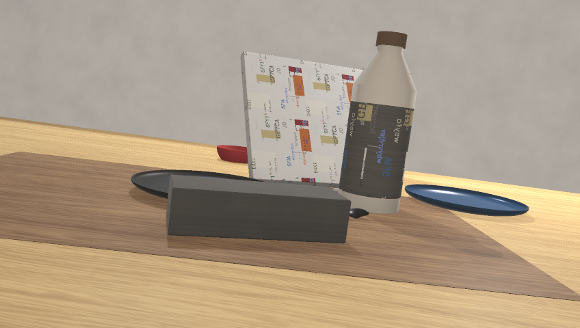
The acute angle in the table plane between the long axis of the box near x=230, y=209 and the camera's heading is 74 degrees.
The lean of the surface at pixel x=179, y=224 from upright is 0 degrees.
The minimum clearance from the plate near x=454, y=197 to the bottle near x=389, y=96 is 5 cm.
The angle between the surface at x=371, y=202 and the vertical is 0 degrees.
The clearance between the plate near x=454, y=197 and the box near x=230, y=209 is 19 cm.
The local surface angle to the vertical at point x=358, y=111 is 0 degrees.
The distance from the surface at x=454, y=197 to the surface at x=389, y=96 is 23 cm.
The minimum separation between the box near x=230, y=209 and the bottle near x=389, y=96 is 9 cm.
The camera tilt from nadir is 83 degrees.
